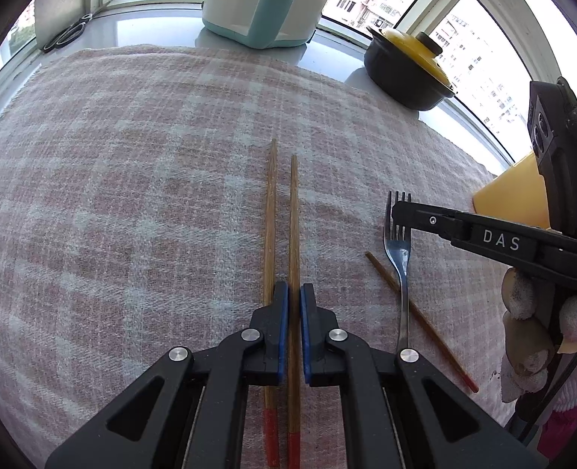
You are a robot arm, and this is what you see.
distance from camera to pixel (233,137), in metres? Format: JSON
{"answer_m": 0.155}
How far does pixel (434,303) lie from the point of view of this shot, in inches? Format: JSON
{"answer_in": 6.6}
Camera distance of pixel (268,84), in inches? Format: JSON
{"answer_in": 7.6}
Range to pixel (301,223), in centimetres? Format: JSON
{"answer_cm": 14.9}
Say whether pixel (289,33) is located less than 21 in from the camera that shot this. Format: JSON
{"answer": true}
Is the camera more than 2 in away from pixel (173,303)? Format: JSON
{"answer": true}
